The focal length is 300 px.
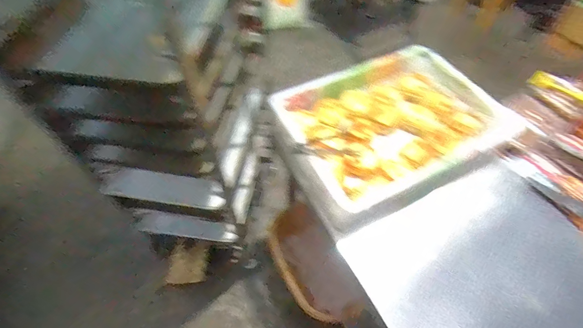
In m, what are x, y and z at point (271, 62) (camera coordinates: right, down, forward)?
(-0.163, -0.832, 2.487)

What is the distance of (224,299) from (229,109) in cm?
90.0

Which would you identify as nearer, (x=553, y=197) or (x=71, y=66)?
(x=71, y=66)

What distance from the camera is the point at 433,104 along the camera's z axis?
1.016 metres

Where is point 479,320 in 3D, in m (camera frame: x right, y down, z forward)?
(0.676, 0.563, 1.090)

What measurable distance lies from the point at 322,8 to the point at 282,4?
291mm

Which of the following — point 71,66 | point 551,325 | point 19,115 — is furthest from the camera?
point 551,325

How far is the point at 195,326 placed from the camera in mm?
1402

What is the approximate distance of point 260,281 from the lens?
57.66 inches

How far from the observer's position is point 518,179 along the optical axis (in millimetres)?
948

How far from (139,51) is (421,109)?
2.941ft

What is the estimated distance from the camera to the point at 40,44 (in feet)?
2.126

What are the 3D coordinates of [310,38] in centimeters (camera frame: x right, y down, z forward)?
(15.4, -99.5, 240.0)

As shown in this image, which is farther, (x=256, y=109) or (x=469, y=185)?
(x=256, y=109)

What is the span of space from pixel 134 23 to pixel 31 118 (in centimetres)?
35.0

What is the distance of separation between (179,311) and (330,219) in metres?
1.015

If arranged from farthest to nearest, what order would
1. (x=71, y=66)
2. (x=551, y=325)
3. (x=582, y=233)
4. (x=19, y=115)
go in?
1. (x=551, y=325)
2. (x=582, y=233)
3. (x=71, y=66)
4. (x=19, y=115)

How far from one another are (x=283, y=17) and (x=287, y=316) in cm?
198.7

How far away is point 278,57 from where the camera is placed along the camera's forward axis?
97.81 inches

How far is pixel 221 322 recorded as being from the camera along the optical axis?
1417mm

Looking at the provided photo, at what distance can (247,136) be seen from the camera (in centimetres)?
126.4

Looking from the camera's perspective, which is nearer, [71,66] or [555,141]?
[71,66]

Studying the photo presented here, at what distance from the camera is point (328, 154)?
81.3 centimetres
